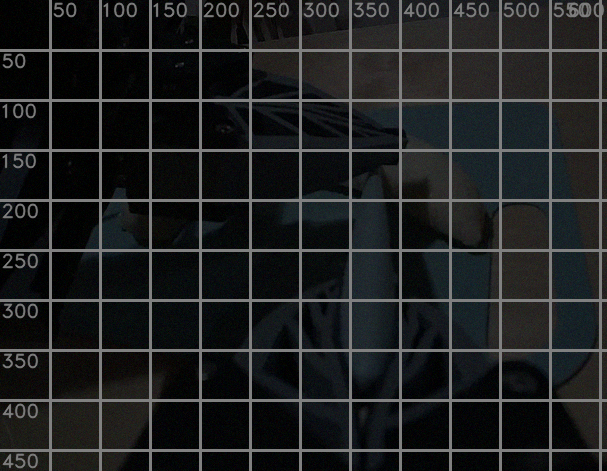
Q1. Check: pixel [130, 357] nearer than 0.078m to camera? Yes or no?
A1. no

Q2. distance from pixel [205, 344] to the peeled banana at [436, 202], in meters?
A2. 0.097m

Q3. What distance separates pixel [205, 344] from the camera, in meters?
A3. 0.163m

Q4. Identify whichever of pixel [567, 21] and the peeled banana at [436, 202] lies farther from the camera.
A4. pixel [567, 21]

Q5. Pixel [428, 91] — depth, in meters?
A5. 0.289m

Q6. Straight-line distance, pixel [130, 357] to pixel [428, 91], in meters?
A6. 0.238m

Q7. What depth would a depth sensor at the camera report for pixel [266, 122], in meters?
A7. 0.136m

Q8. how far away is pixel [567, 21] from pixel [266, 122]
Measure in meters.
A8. 0.348m

